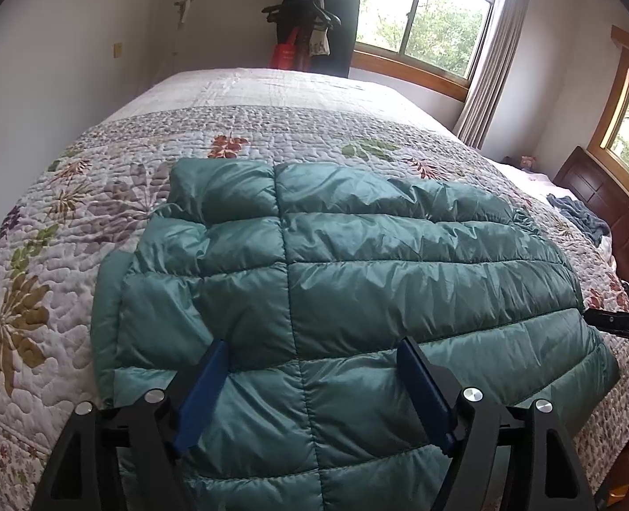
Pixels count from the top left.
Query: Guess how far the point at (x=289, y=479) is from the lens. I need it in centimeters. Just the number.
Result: 8.0
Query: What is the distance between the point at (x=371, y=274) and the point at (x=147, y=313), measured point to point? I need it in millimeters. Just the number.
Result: 115
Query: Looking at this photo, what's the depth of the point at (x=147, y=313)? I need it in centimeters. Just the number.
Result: 11.2
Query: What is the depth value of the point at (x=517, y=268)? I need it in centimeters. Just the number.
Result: 16.6
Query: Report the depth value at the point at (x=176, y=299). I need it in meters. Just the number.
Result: 0.121
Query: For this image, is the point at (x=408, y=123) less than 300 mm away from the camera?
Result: Nope.
